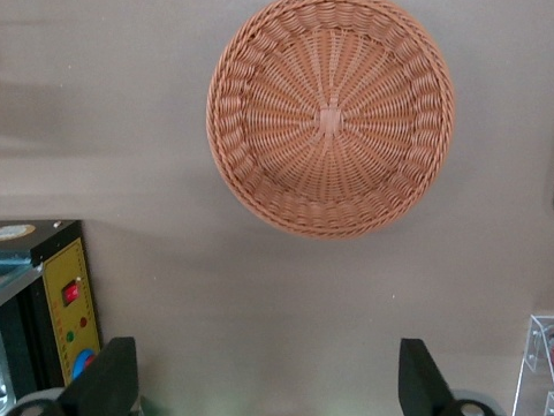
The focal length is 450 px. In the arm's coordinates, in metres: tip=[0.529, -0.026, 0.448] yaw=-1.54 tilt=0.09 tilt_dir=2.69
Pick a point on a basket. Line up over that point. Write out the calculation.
Basket: pixel (331, 103)
Going straight down, the gripper lands at: (307, 160)
Error right in the picture ≈ 0.031 m
Error up in the picture ≈ 0.073 m
Picture right, in the arm's axes = (cos(yaw), sin(yaw)) = (cos(-1.54), sin(-1.54)) = (0.031, -1.000)
Picture up, in the arm's axes = (-sin(yaw), cos(yaw)) = (1.000, 0.031)
Move = error right × picture right + error up × picture up = 0.031 × (0.031, -1.000) + 0.073 × (1.000, 0.031) = (0.074, -0.029) m
Goal = tip + move = (0.529, -0.026) + (0.074, -0.029) = (0.603, -0.055) m
Distance to move = √(0.074² + (-0.029)²) = 0.079 m
Lined up to begin with (within 0.02 m)? 0.079 ≥ 0.02, so no
